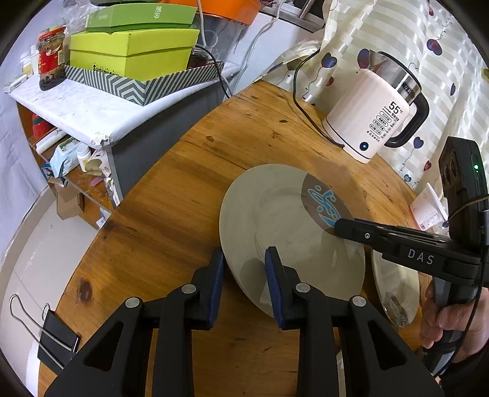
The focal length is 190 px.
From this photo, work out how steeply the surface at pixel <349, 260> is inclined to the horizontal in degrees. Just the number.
17
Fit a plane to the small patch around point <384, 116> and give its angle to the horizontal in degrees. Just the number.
89
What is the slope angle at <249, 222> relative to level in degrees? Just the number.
23
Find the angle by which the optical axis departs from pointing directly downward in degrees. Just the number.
41
